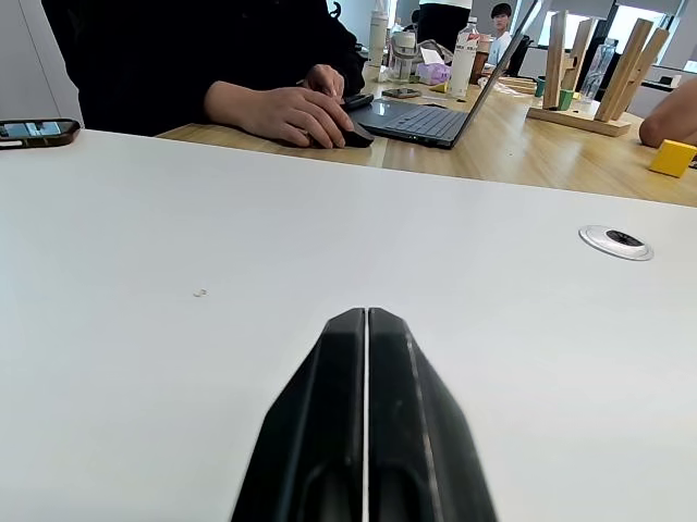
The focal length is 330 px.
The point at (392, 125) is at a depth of 566 millimeters.
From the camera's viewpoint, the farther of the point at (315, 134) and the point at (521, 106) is the point at (521, 106).
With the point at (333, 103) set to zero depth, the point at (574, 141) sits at 164 millimeters.
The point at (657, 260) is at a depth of 268 millimeters.
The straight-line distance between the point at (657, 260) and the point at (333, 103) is 401 millimeters.
